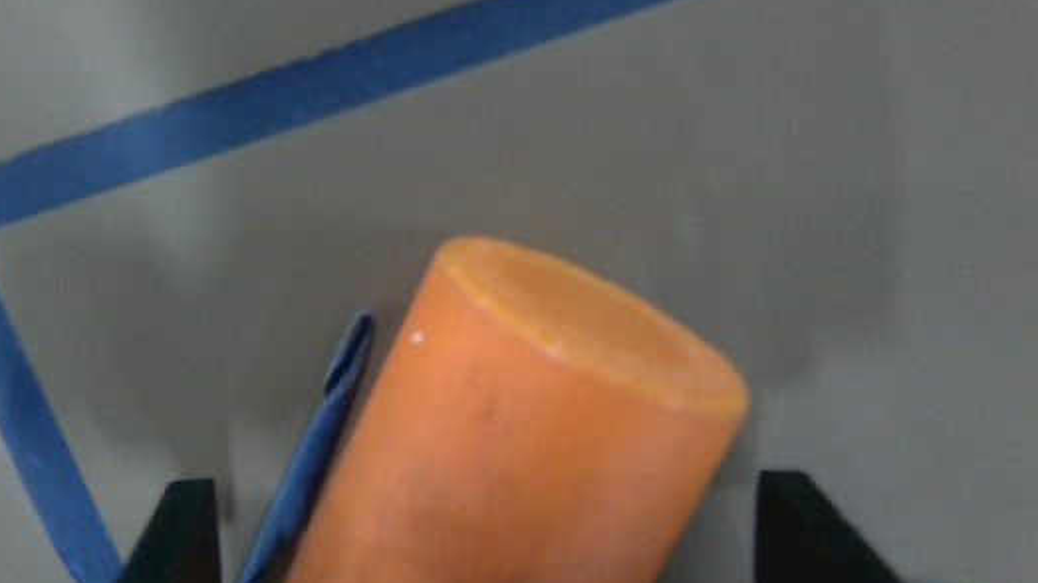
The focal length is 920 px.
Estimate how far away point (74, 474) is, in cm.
15.7
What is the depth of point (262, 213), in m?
0.15
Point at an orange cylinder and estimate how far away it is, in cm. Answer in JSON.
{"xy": [536, 445], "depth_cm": 11.6}
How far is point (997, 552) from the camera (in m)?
0.16
